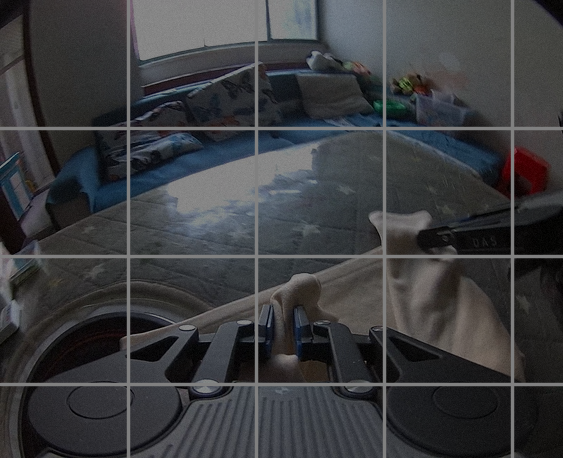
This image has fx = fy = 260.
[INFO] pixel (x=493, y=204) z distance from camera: 12.6 inches
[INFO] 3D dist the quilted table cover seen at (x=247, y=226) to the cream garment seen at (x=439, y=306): 8.6 inches
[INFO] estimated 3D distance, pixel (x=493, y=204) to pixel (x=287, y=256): 13.9 inches
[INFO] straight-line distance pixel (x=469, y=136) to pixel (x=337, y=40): 72.3 inches
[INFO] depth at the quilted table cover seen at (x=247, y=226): 11.8 inches
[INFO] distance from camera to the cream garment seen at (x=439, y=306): 7.3 inches
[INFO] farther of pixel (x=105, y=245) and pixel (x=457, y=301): Pixel (x=105, y=245)
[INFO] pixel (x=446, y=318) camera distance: 7.1 inches
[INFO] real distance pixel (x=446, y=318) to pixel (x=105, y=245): 15.4 inches
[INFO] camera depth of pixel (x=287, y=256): 10.2 inches
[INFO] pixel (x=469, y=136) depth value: 62.1 inches
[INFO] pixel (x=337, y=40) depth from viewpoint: 88.3 inches
